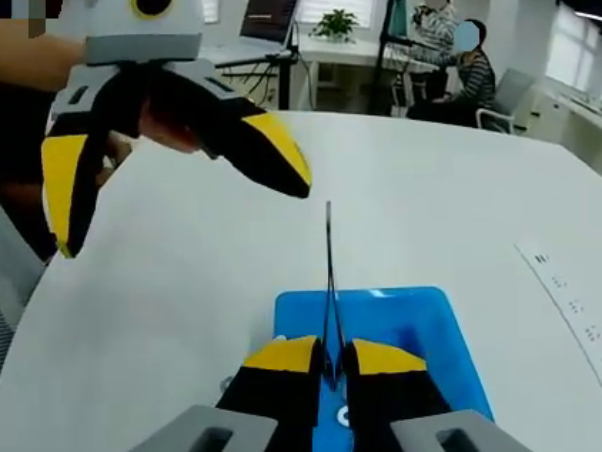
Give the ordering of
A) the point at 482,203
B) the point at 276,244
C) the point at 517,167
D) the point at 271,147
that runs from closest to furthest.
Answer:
1. the point at 271,147
2. the point at 276,244
3. the point at 482,203
4. the point at 517,167

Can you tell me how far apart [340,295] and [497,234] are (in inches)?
10.25

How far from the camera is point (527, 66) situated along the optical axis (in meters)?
2.607

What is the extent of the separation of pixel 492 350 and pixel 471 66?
193.1cm

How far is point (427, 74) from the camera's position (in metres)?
1.875

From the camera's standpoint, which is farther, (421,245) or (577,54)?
(577,54)

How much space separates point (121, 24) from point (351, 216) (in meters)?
0.299

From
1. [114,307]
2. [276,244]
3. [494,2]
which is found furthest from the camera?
[494,2]

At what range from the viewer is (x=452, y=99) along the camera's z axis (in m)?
1.685

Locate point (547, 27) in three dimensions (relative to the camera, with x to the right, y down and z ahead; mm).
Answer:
(3067, -2505, 2213)

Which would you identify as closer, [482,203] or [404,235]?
[404,235]

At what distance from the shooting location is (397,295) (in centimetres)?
20.1

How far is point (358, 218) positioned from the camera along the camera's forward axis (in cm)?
34.5

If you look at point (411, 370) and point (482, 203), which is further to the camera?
point (482, 203)

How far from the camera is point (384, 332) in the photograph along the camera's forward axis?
0.731ft

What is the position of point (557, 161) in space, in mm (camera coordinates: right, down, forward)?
(666, -158, 565)

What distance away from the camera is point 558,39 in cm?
259.7

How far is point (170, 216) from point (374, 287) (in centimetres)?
24.0

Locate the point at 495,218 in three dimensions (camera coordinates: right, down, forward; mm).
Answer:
(268, -6, 355)

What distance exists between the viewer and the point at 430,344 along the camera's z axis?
0.197 meters

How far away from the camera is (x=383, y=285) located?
0.268 m

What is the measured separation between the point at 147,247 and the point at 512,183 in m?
0.572

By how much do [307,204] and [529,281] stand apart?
282 mm
